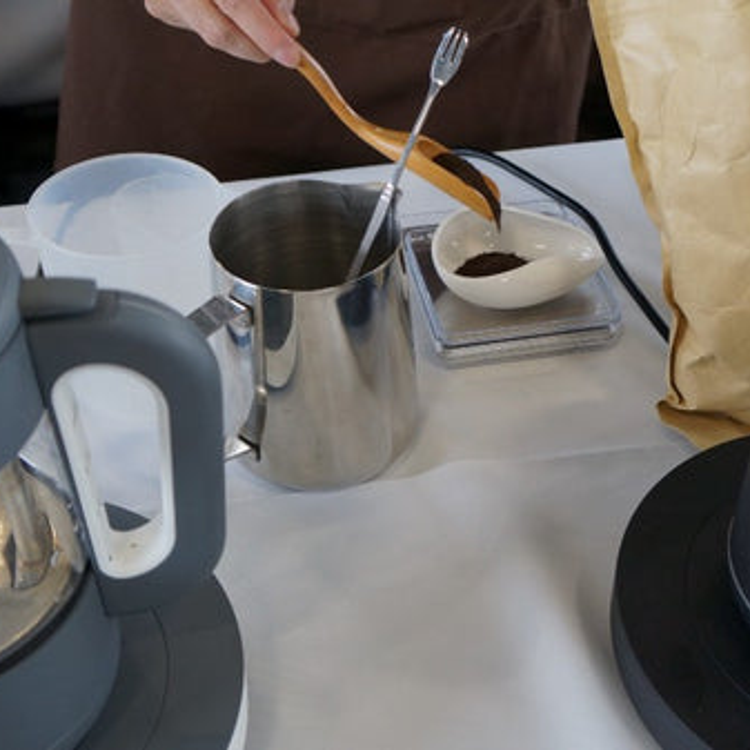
### From where this photo was taken, how far away is the metal fork?
88.3 centimetres

### What's the minimum gripper opening that fits around the black power cord?
0.5 centimetres

### Next: overall length of the white ceramic dish.
8.9 centimetres

### Width of the stainless steel milk pitcher please.
8.8 centimetres

### Length of the stainless steel milk pitcher?
14.0 centimetres

### what is distance of the white ceramic dish to the camera
95.0 centimetres

